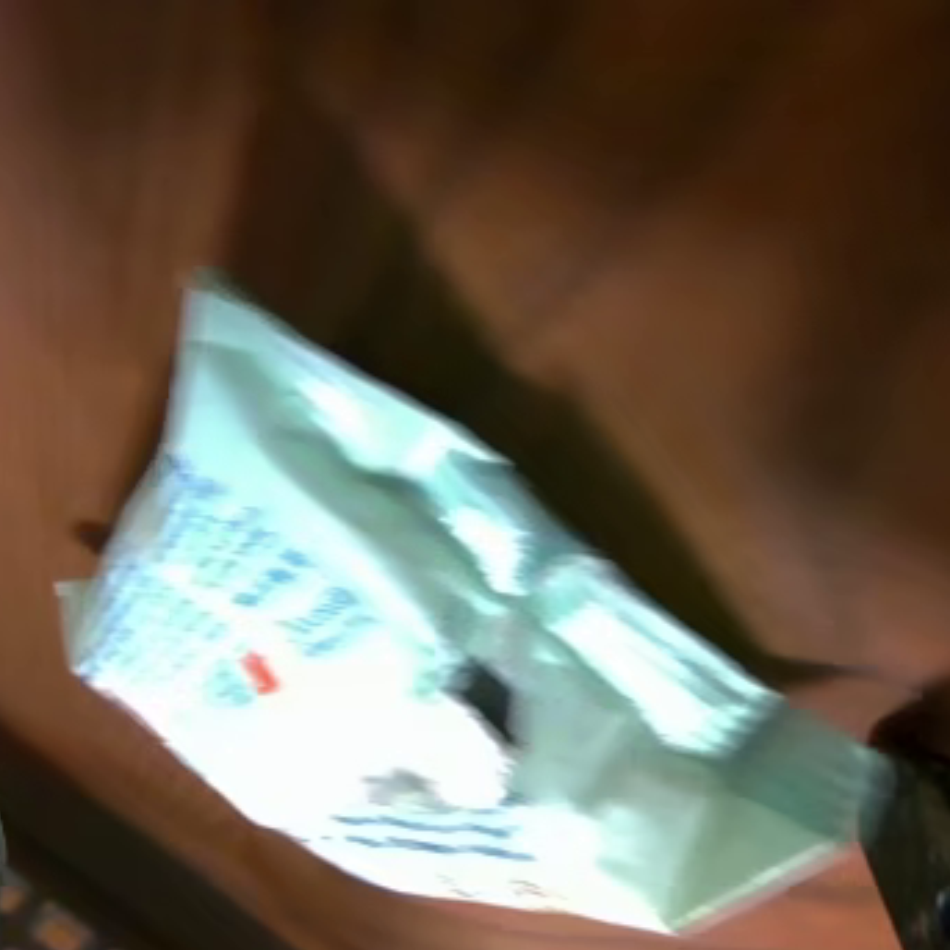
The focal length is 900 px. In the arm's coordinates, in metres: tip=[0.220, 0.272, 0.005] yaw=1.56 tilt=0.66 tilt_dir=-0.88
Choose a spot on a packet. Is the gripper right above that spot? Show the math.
Packet: at (383, 652)
Spot straight below the gripper: (445, 791)
Error right in the picture ≈ -0.009 m
Error up in the picture ≈ 0.017 m
Picture right, in the arm's axes = (cos(yaw), sin(yaw)) = (cos(1.56), sin(1.56)) = (0.011, 1.000)
Picture up, in the arm's axes = (-sin(yaw), cos(yaw)) = (-1.000, 0.011)
Move = error right * picture right + error up * picture up = -0.009 * (0.011, 1.000) + 0.017 * (-1.000, 0.011) = (-0.017, -0.009) m
New position = tip + move = (0.220, 0.272) + (-0.017, -0.009) = (0.203, 0.263) m
Length of the move = sqrt((-0.017)^2 + (-0.009)^2) = 0.019 m
Lined up (within 0.02 m)? 0.019 < 0.02, so yes
